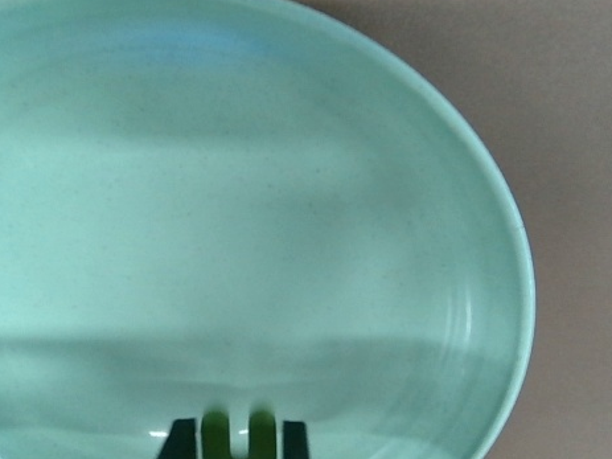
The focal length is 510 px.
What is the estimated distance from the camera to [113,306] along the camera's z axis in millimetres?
150

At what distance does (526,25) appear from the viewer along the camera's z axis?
0.439 ft

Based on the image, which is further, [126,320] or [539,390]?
[539,390]

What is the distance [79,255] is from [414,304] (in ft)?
0.324

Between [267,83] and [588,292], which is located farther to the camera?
[588,292]

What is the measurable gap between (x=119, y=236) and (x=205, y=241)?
24mm

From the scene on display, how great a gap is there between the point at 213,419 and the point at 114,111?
0.092 meters

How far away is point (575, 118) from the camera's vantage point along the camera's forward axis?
0.474ft

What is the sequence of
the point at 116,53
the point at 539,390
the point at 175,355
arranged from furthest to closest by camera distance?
the point at 539,390 → the point at 175,355 → the point at 116,53

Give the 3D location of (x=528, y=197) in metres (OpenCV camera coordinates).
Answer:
(0.064, -0.009, 0.152)

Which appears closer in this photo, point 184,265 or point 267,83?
point 267,83

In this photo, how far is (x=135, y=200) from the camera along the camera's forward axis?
0.451ft

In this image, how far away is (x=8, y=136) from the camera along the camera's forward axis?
0.125 meters

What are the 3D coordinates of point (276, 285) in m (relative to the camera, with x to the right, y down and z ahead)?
(-0.009, 0.017, 0.152)

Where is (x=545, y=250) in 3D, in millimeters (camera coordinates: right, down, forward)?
(73, 7, 160)

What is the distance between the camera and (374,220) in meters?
0.144

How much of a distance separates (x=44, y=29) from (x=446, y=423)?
0.153 meters

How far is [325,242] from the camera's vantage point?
0.147m

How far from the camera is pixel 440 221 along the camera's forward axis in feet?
0.454

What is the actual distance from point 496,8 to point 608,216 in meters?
0.071

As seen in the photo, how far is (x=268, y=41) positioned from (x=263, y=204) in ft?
0.149

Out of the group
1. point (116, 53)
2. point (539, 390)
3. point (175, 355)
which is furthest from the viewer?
point (539, 390)

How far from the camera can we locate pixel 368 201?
0.464ft
